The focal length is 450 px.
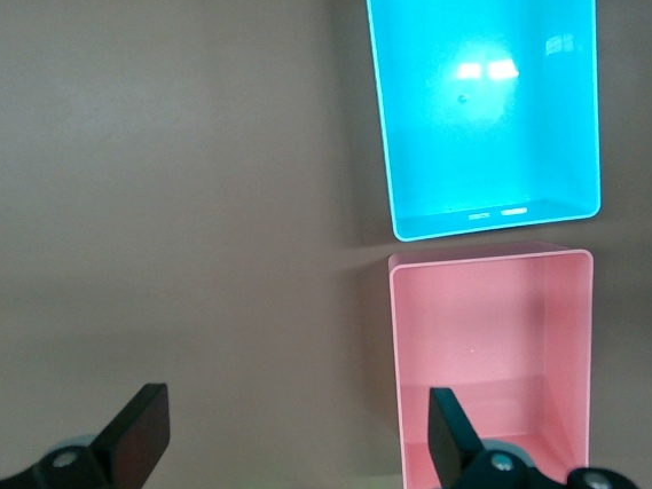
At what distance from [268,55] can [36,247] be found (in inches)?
16.79

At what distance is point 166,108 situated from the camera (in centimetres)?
59.1

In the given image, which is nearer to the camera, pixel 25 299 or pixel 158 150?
pixel 158 150

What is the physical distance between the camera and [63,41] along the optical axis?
22.72 inches

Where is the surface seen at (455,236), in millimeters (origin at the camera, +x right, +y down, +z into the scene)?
(180, -11, 614)

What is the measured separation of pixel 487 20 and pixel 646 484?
73.5cm

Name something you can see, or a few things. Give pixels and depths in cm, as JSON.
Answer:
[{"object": "blue bin", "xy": [484, 96], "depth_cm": 58.0}]

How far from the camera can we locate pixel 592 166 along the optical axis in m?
0.501

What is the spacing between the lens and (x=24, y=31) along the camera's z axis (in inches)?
22.67

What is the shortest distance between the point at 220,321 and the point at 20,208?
322mm

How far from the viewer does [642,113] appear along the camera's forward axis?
0.575 meters

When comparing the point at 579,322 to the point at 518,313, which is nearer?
the point at 579,322

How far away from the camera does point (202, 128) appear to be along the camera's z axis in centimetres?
59.5

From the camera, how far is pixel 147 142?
60.0 centimetres

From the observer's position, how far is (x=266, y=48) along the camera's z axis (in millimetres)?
573

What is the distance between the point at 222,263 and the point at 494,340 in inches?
16.08

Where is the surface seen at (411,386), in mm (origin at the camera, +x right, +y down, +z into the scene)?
(128, 212, 663)
